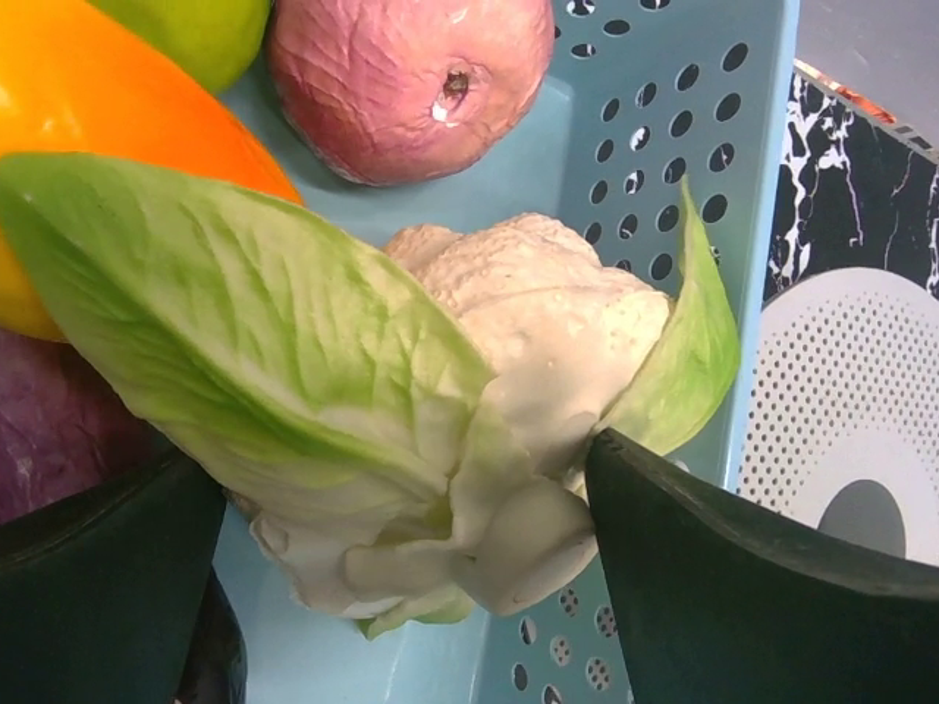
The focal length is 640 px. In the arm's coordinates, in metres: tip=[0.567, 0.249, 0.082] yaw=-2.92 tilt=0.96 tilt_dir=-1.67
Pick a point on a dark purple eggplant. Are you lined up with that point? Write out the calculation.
Dark purple eggplant: at (216, 671)
Spot straight below the gripper: (405, 439)
Gap right in the image ≈ -0.041 m
Gap up in the image ≈ -0.053 m
Image right, in the arm's axes = (cos(yaw), sin(yaw)) = (cos(-2.92), sin(-2.92)) = (-0.976, -0.220)
Image up, in the arm's axes = (-sin(yaw), cos(yaw)) = (0.220, -0.976)
Move = gap right × image right + gap up × image up = -0.041 × (-0.976, -0.220) + (-0.053) × (0.220, -0.976) = (0.028, 0.061) m
Target = tip + move = (0.567, 0.249) + (0.028, 0.061) = (0.595, 0.310) m
Length of the move = √(0.028² + 0.061²) = 0.067 m
Lined up (within 0.02 m)? 0.067 ≥ 0.02, so no
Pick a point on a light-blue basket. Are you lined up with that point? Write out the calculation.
Light-blue basket: at (656, 113)
Spot straight below the gripper: (405, 439)
Gap right in the image ≈ 0.089 m
Gap up in the image ≈ 0.095 m
Image right, in the arm's axes = (cos(yaw), sin(yaw)) = (cos(-2.92), sin(-2.92)) = (-0.976, -0.220)
Image up, in the arm's axes = (-sin(yaw), cos(yaw)) = (0.220, -0.976)
Move = gap right × image right + gap up × image up = 0.089 × (-0.976, -0.220) + 0.095 × (0.220, -0.976) = (-0.066, -0.112) m
Target = tip + move = (0.567, 0.249) + (-0.066, -0.112) = (0.501, 0.137) m
Length of the move = √((-0.066)² + (-0.112)²) = 0.130 m
Lined up (within 0.02 m)? 0.130 ≥ 0.02, so no
